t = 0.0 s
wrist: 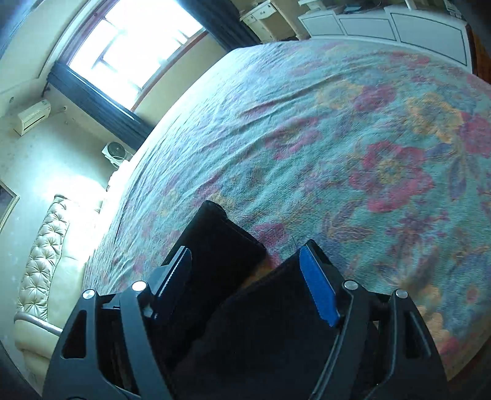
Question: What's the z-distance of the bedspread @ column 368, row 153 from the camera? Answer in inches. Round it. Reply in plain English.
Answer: I'd estimate 6 inches.

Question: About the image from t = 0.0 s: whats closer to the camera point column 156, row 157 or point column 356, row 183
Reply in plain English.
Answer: Point column 356, row 183, I think.

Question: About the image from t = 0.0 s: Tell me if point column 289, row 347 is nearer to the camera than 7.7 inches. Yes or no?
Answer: yes

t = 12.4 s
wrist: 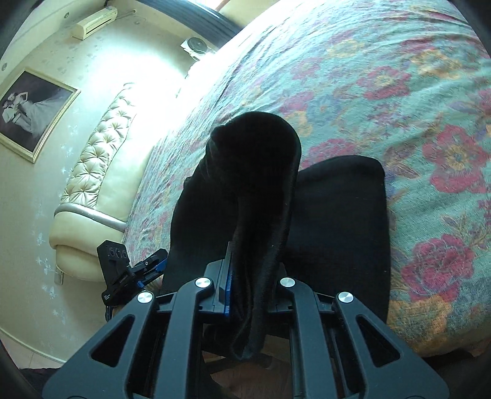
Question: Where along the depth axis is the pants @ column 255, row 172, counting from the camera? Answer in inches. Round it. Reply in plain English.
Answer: It's about 4 inches away.

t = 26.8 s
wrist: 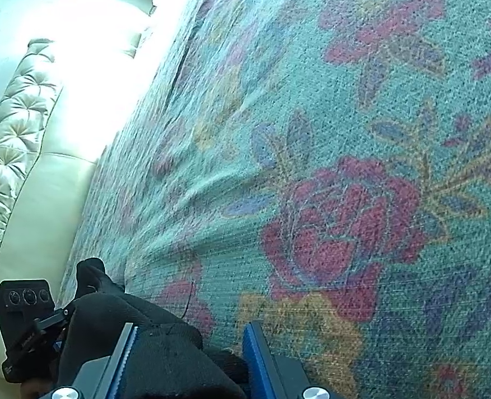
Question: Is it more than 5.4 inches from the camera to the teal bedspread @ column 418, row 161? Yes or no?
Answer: no

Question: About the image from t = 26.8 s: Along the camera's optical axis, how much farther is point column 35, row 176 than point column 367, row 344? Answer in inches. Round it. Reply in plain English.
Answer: That's about 42 inches.

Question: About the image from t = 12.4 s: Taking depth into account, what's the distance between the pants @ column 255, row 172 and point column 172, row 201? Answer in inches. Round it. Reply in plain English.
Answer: Around 19 inches, point to point.

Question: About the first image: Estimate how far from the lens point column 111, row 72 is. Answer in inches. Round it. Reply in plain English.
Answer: It's roughly 76 inches from the lens.

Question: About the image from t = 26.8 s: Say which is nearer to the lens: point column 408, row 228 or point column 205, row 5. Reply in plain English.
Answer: Looks like point column 408, row 228.

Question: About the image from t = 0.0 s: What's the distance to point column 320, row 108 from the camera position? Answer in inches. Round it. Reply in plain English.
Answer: Close to 9 inches.

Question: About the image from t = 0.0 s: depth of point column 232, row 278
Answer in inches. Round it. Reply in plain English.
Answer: Estimated at 7 inches.

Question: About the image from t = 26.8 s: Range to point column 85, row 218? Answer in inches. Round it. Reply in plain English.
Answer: 40 inches, roughly.

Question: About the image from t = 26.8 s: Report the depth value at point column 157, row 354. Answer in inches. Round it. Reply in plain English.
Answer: 4 inches.

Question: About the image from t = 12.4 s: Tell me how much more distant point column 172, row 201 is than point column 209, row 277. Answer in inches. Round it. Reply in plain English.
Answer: Approximately 18 inches.

